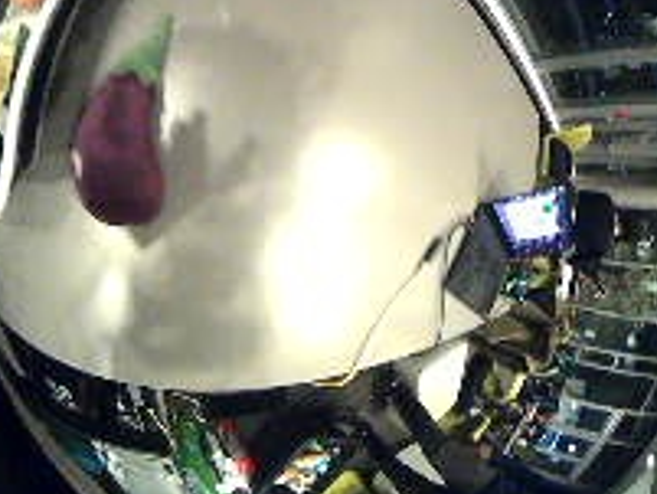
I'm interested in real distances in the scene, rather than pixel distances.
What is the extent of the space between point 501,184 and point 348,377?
2.262 ft

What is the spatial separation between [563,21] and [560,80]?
33.80 inches

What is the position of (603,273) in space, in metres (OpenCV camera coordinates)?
(5.585, 1.033, 3.187)

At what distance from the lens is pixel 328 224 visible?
0.365 metres

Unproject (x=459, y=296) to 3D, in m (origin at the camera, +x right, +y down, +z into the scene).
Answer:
(0.325, 0.141, 0.583)

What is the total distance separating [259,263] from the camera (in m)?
0.330

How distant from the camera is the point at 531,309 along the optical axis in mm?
1219

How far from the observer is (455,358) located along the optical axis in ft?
4.682

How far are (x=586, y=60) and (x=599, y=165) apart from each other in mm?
2866

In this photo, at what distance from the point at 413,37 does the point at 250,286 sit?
1.677 feet

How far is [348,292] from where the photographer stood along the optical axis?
0.413 meters

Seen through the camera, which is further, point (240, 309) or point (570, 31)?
point (570, 31)

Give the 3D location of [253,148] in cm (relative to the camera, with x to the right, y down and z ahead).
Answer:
(-9.6, -11.3, 28.8)

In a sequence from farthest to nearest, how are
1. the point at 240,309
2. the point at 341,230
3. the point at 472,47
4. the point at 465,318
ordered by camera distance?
the point at 465,318, the point at 472,47, the point at 341,230, the point at 240,309

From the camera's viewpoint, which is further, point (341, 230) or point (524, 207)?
point (524, 207)

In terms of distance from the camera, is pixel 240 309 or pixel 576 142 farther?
pixel 576 142

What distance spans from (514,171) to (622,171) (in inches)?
184.55

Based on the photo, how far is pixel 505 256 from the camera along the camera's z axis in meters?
0.704

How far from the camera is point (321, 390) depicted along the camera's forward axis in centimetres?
132.3

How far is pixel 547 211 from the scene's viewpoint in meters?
0.476

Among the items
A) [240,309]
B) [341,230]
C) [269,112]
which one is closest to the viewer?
[269,112]

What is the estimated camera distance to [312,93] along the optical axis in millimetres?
298

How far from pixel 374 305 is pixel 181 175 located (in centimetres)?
36.1
